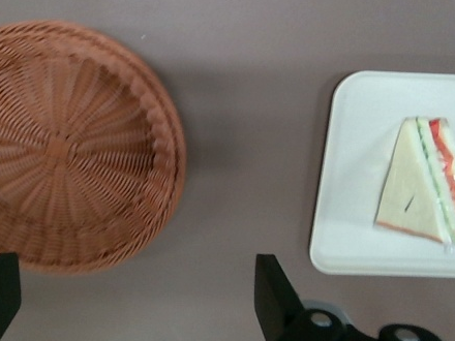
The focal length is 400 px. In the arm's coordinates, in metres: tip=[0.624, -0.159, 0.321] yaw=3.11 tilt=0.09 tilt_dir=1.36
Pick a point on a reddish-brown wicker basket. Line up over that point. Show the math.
Reddish-brown wicker basket: pixel (53, 147)
Where the gripper would land: (160, 118)
Gap right in the image ≈ -0.131 m
Gap up in the image ≈ -0.044 m
Image right, in the arm's axes = (cos(yaw), sin(yaw)) = (cos(3.11), sin(3.11)) = (-1.000, 0.032)
Image up, in the arm's axes = (-sin(yaw), cos(yaw)) = (-0.032, -1.000)
Move = gap right × image right + gap up × image up = -0.131 × (-1.000, 0.032) + (-0.044) × (-0.032, -1.000) = (0.132, 0.040) m
New position = tip + move = (0.624, -0.159) + (0.132, 0.040) = (0.756, -0.119) m
Length of the move = √(0.132² + 0.040²) = 0.138 m
Lined up to begin with (within 0.02 m)? 0.138 ≥ 0.02, so no
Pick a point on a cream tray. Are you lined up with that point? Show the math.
Cream tray: pixel (364, 178)
Where the gripper would land: (160, 118)
Gap right in the image ≈ 0.248 m
Gap up in the image ≈ -0.090 m
Image right, in the arm's axes = (cos(yaw), sin(yaw)) = (cos(3.11), sin(3.11)) = (-1.000, 0.032)
Image up, in the arm's axes = (-sin(yaw), cos(yaw)) = (-0.032, -1.000)
Move = gap right × image right + gap up × image up = 0.248 × (-1.000, 0.032) + (-0.090) × (-0.032, -1.000) = (-0.245, 0.098) m
New position = tip + move = (0.624, -0.159) + (-0.245, 0.098) = (0.379, -0.061) m
Length of the move = √((-0.245)² + 0.098²) = 0.264 m
Lined up (within 0.02 m)? 0.264 ≥ 0.02, so no
